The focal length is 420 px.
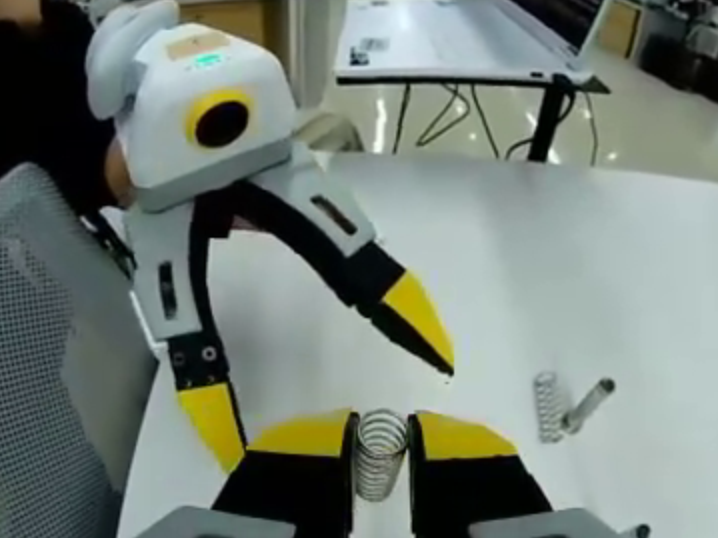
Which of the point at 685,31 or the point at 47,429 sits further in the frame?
the point at 685,31

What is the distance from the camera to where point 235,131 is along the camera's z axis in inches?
6.03

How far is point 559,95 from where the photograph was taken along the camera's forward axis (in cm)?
56.0

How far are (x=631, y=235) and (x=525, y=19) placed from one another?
0.306 metres

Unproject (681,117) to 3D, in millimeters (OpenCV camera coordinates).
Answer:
(2924, -1312, 2842)

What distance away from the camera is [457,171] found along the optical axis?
1.590 feet

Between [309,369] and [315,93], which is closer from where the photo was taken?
[309,369]

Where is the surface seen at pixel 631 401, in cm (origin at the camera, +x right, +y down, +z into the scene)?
(20.9, 10.8, 27.0)

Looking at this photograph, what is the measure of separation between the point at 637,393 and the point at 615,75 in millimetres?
4426

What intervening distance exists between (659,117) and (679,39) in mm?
1806

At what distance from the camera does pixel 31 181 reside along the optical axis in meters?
0.207

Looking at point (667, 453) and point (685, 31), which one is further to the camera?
point (685, 31)

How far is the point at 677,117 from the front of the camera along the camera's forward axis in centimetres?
281.2

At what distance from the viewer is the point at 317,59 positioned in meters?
2.254

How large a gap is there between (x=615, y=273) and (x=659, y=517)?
0.245 m

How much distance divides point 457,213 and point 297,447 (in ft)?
1.213

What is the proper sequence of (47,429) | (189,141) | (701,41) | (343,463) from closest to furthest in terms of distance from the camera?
(343,463) < (189,141) < (47,429) < (701,41)

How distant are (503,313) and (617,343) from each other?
0.351ft

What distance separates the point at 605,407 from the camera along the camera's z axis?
0.883 feet

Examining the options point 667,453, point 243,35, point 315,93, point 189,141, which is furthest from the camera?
point 315,93

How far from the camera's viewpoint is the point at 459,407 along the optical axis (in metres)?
0.277

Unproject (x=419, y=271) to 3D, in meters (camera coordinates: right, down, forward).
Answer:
(0.052, 0.002, 0.369)

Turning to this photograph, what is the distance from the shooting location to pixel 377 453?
120 millimetres
